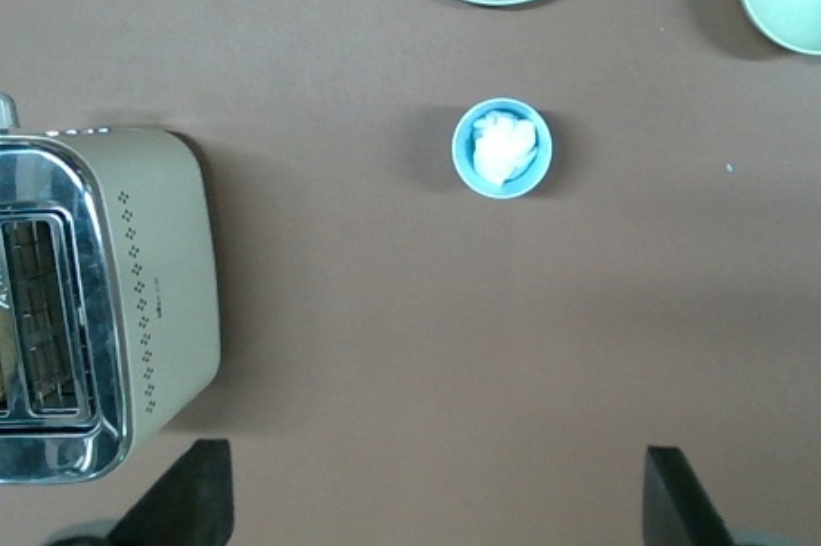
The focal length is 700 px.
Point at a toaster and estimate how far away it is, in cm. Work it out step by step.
Location: (85, 221)
Opposite edges: (41, 133), (87, 480)
Size in pixels = √((87 - 41)² + (480 - 133)²) = 350 px
True size ≈ 25.6 cm
Distance from the camera = focal length × true size / size in pixels = 700 × 25.6 / 350 = 51.2 cm
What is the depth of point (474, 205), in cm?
63.5
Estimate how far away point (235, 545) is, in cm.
70.0
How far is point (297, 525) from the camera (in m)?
0.69
